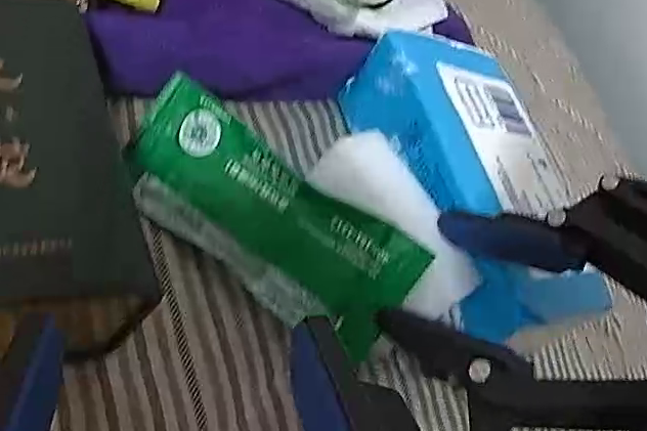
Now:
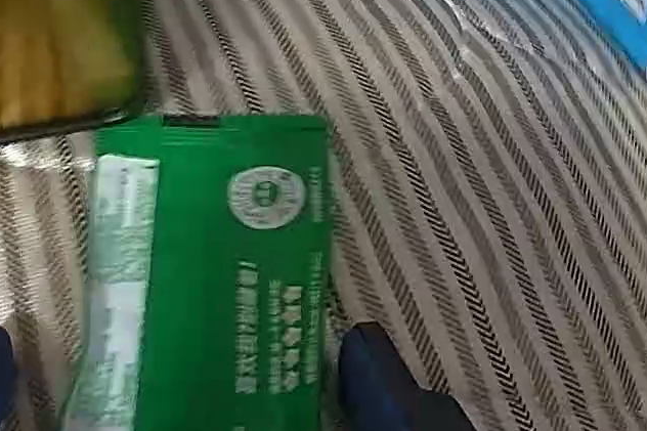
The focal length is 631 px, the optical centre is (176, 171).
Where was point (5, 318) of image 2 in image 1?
out of view
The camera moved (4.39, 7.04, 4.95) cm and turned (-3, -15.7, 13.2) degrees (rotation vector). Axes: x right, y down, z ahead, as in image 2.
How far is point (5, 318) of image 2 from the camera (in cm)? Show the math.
In image 1: out of view, so can't triangulate
Depth by eye ~ 12.5 cm
